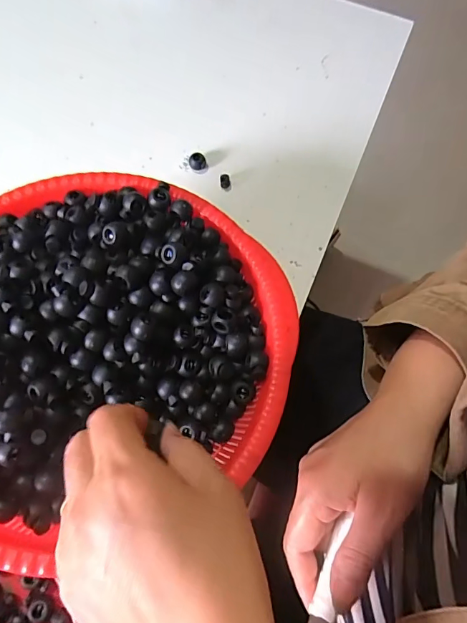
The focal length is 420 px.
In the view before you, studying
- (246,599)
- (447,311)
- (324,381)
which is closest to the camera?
(246,599)

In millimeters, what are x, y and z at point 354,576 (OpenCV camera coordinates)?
(65, 143, 233)

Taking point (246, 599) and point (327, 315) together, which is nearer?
point (246, 599)

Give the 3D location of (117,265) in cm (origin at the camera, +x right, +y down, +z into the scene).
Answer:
(-7.1, -2.8, 25.2)

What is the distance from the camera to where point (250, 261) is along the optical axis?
10.74 inches

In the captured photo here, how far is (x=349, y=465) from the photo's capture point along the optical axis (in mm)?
244

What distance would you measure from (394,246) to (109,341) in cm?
88.2

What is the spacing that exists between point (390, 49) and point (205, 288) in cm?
41.1

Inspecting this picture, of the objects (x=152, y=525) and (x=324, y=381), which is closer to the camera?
(x=152, y=525)

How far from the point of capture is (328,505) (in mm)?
246

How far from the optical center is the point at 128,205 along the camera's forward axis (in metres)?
0.272

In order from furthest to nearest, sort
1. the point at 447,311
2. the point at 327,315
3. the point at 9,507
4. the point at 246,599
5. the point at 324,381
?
the point at 327,315 > the point at 324,381 > the point at 447,311 > the point at 9,507 > the point at 246,599

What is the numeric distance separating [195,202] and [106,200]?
0.194 feet

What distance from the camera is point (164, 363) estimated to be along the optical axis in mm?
264

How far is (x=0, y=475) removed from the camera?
0.756ft

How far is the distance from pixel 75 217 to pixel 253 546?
0.214 meters

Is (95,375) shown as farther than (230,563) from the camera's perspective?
Yes

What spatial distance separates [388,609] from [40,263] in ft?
0.973

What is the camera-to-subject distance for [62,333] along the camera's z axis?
243mm

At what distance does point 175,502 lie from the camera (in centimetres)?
16.8

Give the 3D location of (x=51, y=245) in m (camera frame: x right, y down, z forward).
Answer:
(-0.114, -0.041, 0.257)

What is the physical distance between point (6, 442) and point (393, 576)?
241 millimetres

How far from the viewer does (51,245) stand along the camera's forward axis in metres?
0.257
